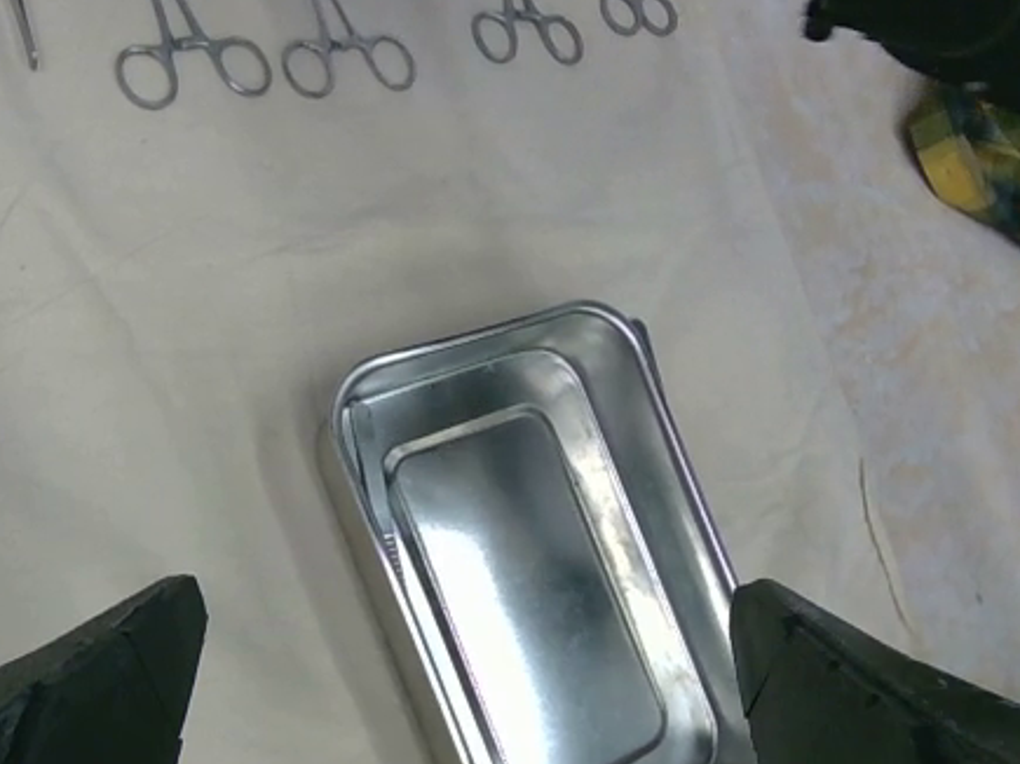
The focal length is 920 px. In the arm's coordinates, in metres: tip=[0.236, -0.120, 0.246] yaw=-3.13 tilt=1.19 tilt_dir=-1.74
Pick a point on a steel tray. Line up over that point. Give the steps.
Steel tray: at (540, 556)
Spot straight below the gripper: (230, 688)
Error right in the picture: about 0.139 m
Error up in the picture: about 0.064 m
Picture right, in the arm's axes = (cos(yaw), sin(yaw)) = (cos(-3.13), sin(-3.13)) = (-1.000, -0.012)
Picture up, in the arm's axes = (-sin(yaw), cos(yaw)) = (0.012, -1.000)
Move = error right * picture right + error up * picture up = 0.139 * (-1.000, -0.012) + 0.064 * (0.012, -1.000) = (-0.138, -0.066) m
New position = tip + move = (0.236, -0.120) + (-0.138, -0.066) = (0.098, -0.186) m
Distance to move = sqrt((-0.138)^2 + (-0.066)^2) = 0.153 m
Lined up before moving (within 0.02 m)? 0.153 >= 0.02, so no
